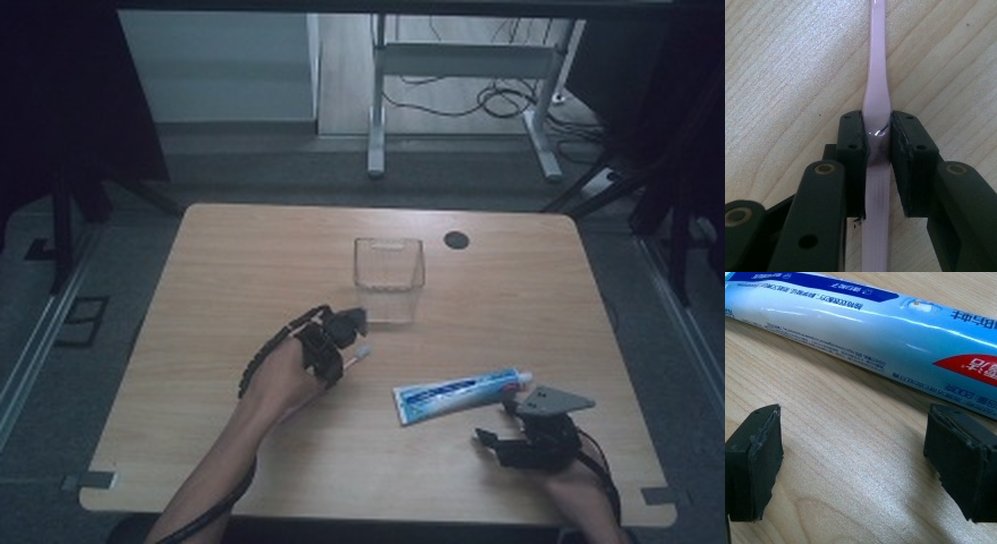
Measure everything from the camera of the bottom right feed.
Prompt: what depth is the toothpaste tube at 887,323 at
Round it. Don't use digits.
Response: Eleven centimetres.

Prompt: what depth is the spot at pixel 857,320 at
Round it. Don't use digits.
Response: Eleven centimetres.

Prompt: what depth is the spot at pixel 908,522 at
Round it. Don't use digits.
Response: Ten centimetres.

Prompt: what depth is the spot at pixel 821,447 at
Round it. Don't use digits.
Response: Eleven centimetres.

Prompt: what depth is the spot at pixel 731,477 at
Round it. Don't use digits.
Response: Six centimetres.

Prompt: what depth is the spot at pixel 888,374 at
Round it. Don't use digits.
Response: Twelve centimetres.

Prompt: As seen in the photo, which lies farther from the camera: the spot at pixel 980,520 or the spot at pixel 773,343?
Response: The spot at pixel 773,343.

